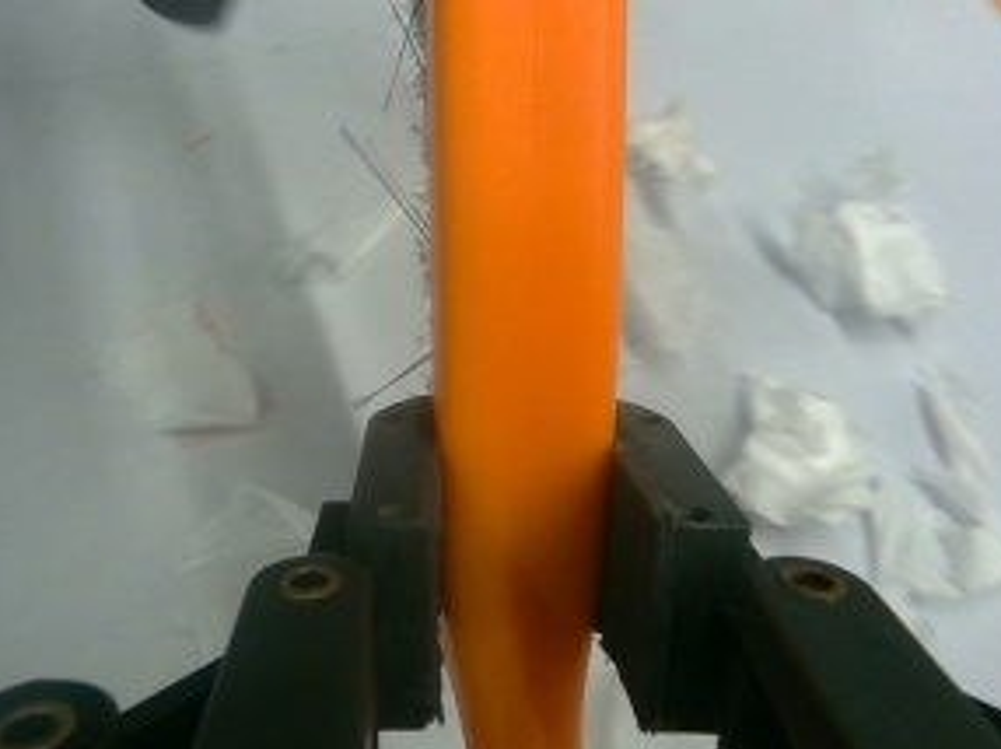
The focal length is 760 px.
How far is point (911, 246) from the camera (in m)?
0.28
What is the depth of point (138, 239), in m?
0.25
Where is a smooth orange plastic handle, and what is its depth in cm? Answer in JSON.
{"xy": [526, 54], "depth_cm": 8.1}
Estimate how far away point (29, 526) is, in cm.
20.8
